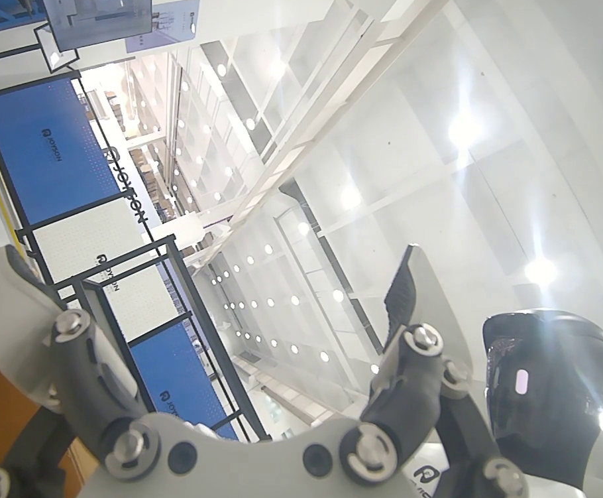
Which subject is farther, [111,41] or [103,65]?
[103,65]

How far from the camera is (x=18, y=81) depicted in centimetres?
258.4

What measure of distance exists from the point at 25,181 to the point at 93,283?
7.928ft

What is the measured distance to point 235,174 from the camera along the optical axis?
258.24 inches

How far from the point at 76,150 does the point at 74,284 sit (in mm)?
2614

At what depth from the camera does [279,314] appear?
23.413 feet

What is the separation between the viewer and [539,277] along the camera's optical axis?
4635 millimetres

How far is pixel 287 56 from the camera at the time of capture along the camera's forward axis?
521.2 centimetres

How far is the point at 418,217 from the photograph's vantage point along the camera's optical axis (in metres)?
5.308

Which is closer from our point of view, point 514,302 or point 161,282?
point 161,282

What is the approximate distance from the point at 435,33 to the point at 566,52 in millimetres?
1626

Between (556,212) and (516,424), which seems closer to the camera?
(516,424)

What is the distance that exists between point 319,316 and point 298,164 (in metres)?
3.077

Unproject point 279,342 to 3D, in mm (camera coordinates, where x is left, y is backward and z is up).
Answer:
(490, -7250, -2103)

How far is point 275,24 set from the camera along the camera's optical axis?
4081 mm

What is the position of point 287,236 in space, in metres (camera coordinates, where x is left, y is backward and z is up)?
(0.303, -6.699, 0.264)

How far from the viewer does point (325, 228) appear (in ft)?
20.706

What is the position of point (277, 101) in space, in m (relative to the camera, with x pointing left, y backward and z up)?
(0.443, -5.881, 2.799)

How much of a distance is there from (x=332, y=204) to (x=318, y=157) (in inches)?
37.74

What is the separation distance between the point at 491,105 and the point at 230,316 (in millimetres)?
5929

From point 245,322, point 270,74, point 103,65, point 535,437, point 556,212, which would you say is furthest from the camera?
point 245,322

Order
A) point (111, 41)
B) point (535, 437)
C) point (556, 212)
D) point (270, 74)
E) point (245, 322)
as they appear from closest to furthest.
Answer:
point (535, 437), point (111, 41), point (556, 212), point (270, 74), point (245, 322)

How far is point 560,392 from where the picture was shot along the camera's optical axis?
504mm
